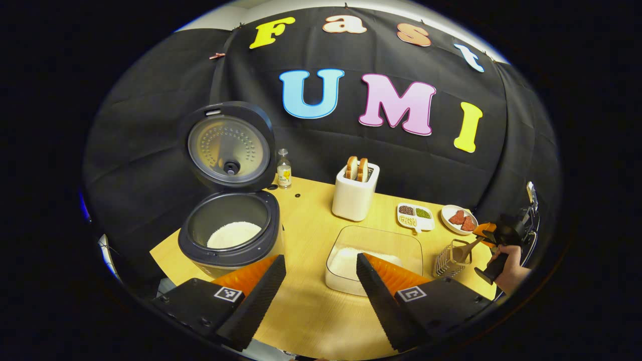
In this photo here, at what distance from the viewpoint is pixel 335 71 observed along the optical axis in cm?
58.1

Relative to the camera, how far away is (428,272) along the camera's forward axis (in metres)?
0.30

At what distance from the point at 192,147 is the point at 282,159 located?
1.398ft

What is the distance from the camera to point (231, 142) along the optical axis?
11.93 inches

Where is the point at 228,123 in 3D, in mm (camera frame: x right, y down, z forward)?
(-184, -137, 259)

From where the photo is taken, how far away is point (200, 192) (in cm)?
80.7

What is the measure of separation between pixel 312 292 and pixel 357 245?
0.610 ft

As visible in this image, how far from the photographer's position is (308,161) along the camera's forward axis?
2.728 feet

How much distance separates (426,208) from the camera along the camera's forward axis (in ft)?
1.89

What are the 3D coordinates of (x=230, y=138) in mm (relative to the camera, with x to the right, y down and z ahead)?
(-194, -112, 294)

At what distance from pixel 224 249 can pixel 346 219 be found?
412 mm

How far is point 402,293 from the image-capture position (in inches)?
2.44

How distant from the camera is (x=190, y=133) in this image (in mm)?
243

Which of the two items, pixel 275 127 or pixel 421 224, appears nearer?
pixel 421 224

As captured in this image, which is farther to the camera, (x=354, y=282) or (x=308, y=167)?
(x=308, y=167)

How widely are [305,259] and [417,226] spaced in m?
0.40

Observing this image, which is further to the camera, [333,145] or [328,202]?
[333,145]
